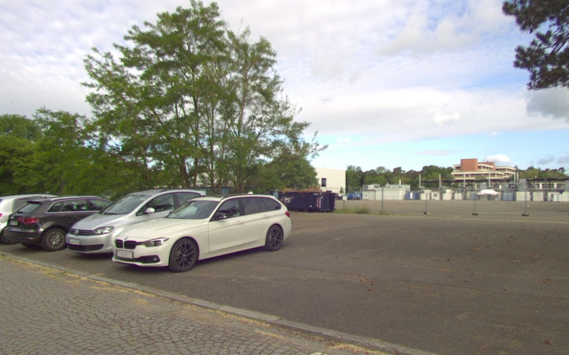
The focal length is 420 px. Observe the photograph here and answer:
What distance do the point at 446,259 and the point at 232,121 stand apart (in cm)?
1515

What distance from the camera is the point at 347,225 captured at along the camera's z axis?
16.7m

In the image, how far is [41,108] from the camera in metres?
17.7

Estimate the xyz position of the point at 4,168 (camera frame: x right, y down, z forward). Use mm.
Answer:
(-44854, -1316, 69224)

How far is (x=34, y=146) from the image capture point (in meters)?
75.7

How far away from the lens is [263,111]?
21961mm

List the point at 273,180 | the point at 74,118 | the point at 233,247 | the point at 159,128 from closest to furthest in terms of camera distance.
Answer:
the point at 233,247 → the point at 74,118 → the point at 159,128 → the point at 273,180

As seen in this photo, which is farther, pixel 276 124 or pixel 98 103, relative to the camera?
pixel 276 124

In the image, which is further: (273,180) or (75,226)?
(273,180)

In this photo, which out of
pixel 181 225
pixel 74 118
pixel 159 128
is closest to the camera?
pixel 181 225

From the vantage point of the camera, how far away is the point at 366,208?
1265 inches

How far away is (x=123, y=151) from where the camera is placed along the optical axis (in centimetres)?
1886

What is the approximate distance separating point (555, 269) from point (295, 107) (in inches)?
748

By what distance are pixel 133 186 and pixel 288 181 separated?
29.2 feet

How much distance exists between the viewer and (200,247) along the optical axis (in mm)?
8593

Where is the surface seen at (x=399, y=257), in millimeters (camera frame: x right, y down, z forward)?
(2550, 1720, 9122)

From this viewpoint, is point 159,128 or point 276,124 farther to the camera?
point 276,124

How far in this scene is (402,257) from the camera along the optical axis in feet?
29.9

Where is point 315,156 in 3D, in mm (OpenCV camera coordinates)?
(1583, -1032, 21048)

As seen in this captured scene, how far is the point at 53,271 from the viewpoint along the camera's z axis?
9064 mm

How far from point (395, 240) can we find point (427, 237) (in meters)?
1.20

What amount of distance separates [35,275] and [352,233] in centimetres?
901

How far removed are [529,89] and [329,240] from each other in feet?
20.9
